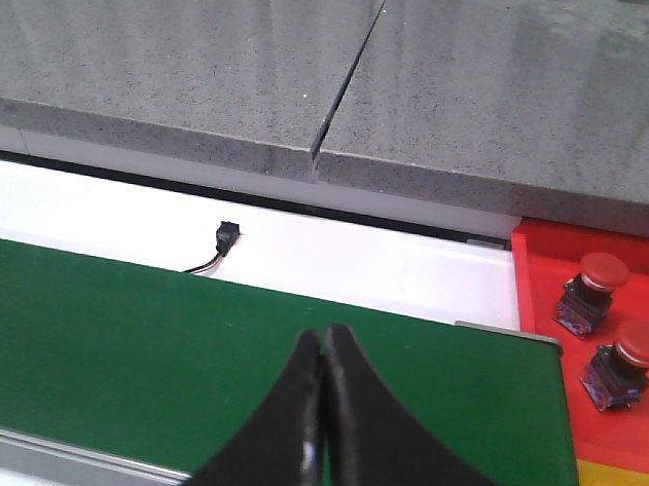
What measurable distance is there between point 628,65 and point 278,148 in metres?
0.52

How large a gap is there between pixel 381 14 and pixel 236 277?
0.51 m

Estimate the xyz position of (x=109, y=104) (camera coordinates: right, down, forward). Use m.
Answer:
(-0.234, -0.151, 0.550)

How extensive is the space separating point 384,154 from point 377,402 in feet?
1.45

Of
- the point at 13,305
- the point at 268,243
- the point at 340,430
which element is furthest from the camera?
the point at 268,243

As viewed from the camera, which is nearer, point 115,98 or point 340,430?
point 340,430

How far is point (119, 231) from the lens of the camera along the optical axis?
544 mm

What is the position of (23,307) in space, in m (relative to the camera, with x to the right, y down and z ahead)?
(-0.224, 0.048, 0.380)

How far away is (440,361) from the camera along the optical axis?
36.1 centimetres

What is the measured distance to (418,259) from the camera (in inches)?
21.01

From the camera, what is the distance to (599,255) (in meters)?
0.44

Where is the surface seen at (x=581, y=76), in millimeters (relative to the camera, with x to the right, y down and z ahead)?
(333, -216, 661)

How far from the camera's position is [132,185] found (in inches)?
23.75

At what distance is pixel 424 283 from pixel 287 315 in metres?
0.18

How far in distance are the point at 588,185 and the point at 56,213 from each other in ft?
1.81

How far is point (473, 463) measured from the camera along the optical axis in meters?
0.31

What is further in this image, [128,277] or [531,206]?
[531,206]

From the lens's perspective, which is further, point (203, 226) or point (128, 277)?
point (203, 226)

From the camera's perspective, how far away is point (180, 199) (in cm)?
58.8

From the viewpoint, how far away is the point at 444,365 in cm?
35.9

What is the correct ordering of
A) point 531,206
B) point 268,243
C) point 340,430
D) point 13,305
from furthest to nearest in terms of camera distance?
1. point 268,243
2. point 531,206
3. point 13,305
4. point 340,430

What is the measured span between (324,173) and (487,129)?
185mm

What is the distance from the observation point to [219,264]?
51.5 centimetres
